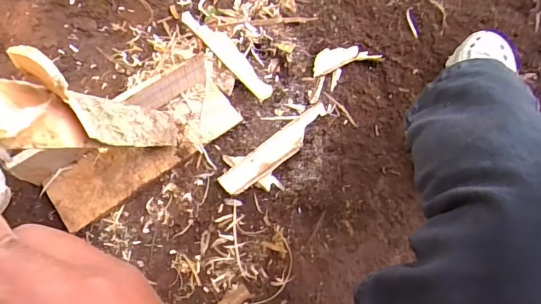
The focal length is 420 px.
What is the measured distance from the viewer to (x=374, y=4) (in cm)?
82.9

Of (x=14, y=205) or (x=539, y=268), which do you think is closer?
(x=539, y=268)

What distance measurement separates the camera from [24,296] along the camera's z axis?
14.7 centimetres

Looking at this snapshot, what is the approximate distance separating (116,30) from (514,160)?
679 millimetres

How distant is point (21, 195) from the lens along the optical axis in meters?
0.59

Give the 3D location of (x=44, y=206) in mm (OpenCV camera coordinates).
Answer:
(-316, 76, 586)

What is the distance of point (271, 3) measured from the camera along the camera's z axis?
0.79 m

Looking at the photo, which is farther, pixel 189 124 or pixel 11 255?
pixel 189 124

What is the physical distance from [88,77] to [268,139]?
0.32 meters

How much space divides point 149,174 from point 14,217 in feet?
0.64

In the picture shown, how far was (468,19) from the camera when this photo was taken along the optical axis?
2.647 feet

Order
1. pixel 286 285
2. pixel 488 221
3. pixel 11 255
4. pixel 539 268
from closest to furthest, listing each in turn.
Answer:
1. pixel 11 255
2. pixel 539 268
3. pixel 488 221
4. pixel 286 285

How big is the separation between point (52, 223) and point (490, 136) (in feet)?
1.80

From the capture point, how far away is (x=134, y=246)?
578 mm

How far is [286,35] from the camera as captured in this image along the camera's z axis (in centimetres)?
73.6

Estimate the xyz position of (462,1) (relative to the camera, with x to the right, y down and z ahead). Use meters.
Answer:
(0.417, -0.328, 0.911)

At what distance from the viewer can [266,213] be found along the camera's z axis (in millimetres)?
582

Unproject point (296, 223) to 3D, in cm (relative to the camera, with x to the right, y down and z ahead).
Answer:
(3.8, 10.1, 59.6)

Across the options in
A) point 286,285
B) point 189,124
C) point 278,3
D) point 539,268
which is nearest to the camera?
point 539,268

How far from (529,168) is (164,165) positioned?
0.47m

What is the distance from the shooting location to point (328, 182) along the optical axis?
620 mm

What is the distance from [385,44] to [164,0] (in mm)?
407

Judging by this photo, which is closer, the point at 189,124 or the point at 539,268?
the point at 539,268
